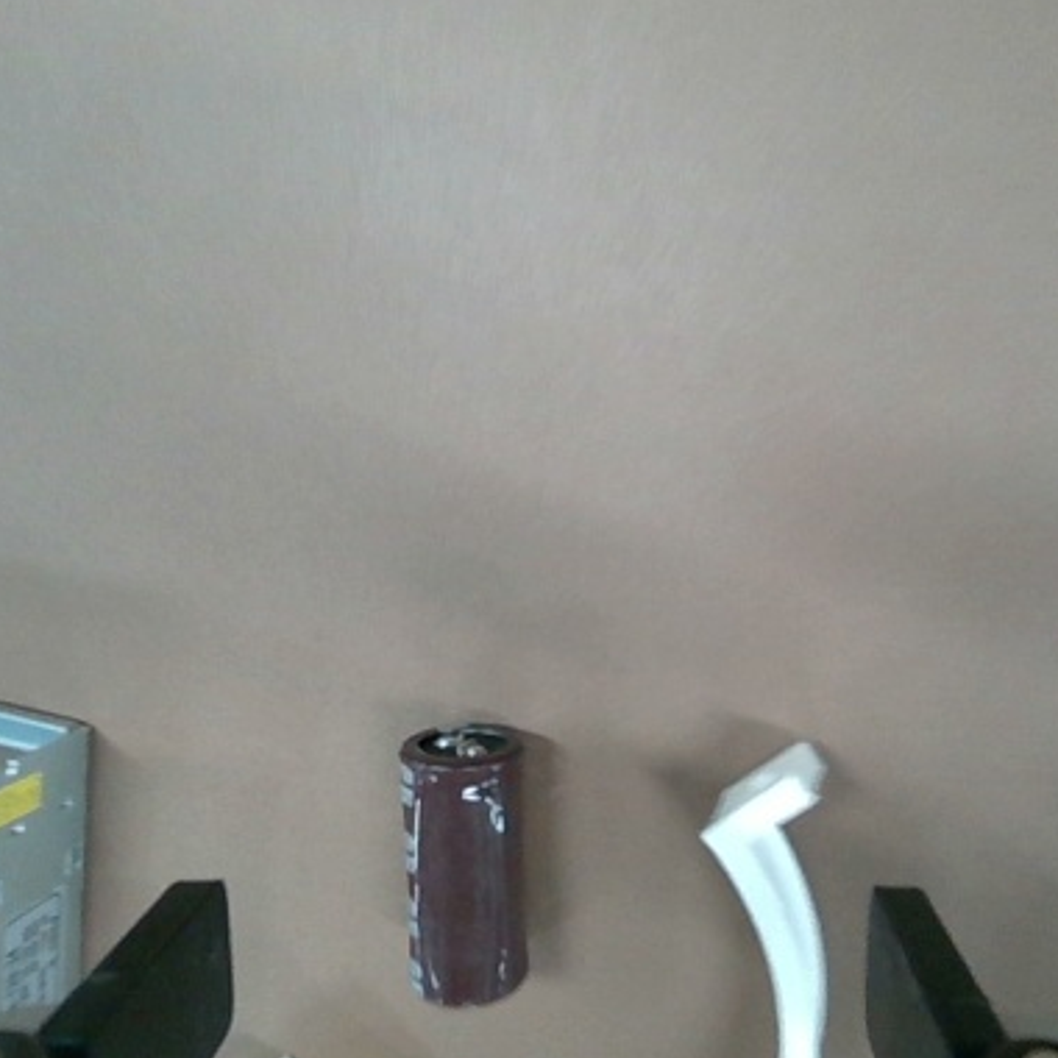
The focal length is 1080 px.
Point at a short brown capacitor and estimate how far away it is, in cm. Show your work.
Pixel: (460, 772)
Edge pixels: (460, 728), (467, 1003)
Apparent span = √((467 - 460)² + (1003 - 728)²) = 275 px
Actual span ≈ 6.5 cm
Depth = focal length × actual span / apparent span = 1080 × 6.5 / 275 = 25.5 cm
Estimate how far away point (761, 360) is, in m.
0.243
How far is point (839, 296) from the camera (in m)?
0.237
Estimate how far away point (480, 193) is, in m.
0.251
